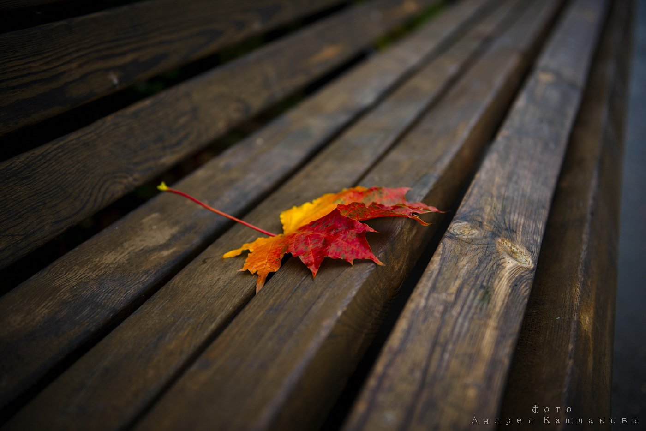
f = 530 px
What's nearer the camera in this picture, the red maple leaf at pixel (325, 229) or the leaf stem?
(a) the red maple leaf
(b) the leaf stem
a
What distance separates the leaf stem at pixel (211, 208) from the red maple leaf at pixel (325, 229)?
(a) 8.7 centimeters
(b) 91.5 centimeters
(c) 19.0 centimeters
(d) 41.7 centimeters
a
